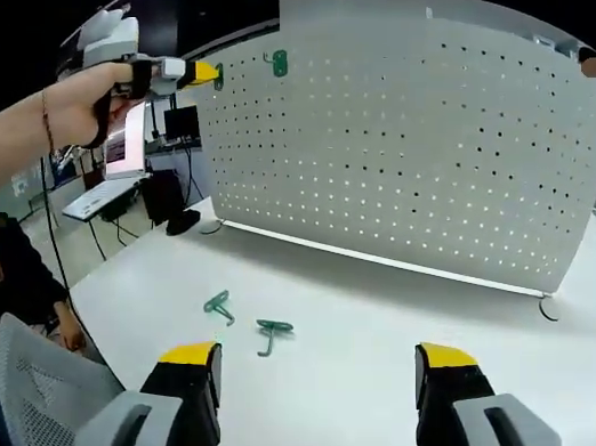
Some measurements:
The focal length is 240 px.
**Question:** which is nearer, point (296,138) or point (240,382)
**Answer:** point (240,382)

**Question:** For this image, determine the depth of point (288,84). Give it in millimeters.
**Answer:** 321 millimetres

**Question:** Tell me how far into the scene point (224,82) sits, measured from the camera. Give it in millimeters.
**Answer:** 374 millimetres

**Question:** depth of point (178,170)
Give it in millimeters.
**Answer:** 2374 millimetres

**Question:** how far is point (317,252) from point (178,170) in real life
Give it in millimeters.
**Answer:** 2457 millimetres

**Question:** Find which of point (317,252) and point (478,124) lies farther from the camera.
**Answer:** point (317,252)

